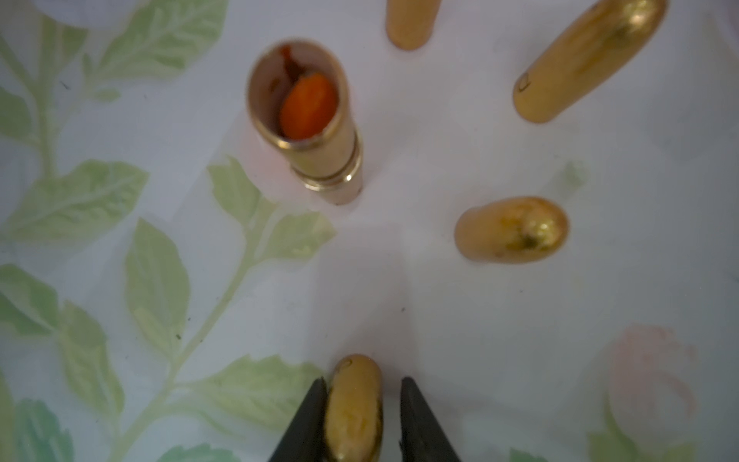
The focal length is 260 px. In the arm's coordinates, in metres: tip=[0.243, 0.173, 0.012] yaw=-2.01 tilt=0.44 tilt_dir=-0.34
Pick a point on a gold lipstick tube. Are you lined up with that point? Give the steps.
Gold lipstick tube: pixel (606, 35)
Spot straight below the gripper: (364, 389)
Gap right in the image ≈ 0.061 m
Gap up in the image ≈ 0.100 m
Image right, in the arm's axes = (cos(yaw), sin(yaw)) = (cos(-2.01), sin(-2.01)) = (-0.425, -0.905)
Image up, in the arm's axes = (-sin(yaw), cos(yaw)) = (0.905, -0.425)
Move = gap right × image right + gap up × image up = 0.061 × (-0.425, -0.905) + 0.100 × (0.905, -0.425) = (0.065, -0.098) m
Goal = tip + move = (0.243, 0.173) + (0.065, -0.098) = (0.308, 0.075) m
Distance to move = √(0.065² + (-0.098)²) = 0.118 m
Lined up (within 0.02 m)? 0.118 ≥ 0.02, so no
